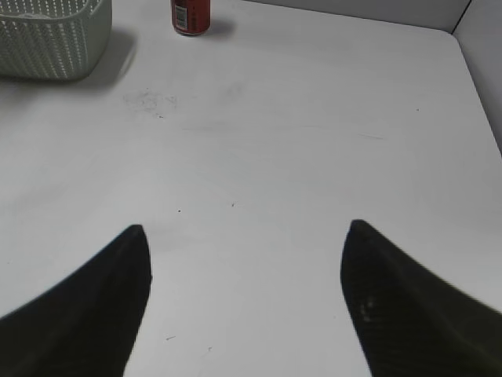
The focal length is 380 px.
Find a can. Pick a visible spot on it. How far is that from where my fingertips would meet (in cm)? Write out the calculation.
Where the fingertips would meet: at (249, 255), depth ≈ 12.1 cm
Can: at (190, 16), depth ≈ 52.1 cm
Forward = object depth − fingertip depth = 52.1 − 12.1 = 40.0 cm
Right of the fingertips ≈ -8.3 cm
Down from the fingertips ≈ -23.8 cm
Straight-line distance = √(forward² + right² + down²) = √(40.0² + (-8.3)² + (-23.8)²) = 47.3 cm
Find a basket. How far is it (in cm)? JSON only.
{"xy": [51, 40], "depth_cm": 40.7}
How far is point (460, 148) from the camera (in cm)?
44.9
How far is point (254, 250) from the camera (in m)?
0.35
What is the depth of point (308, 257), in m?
0.35
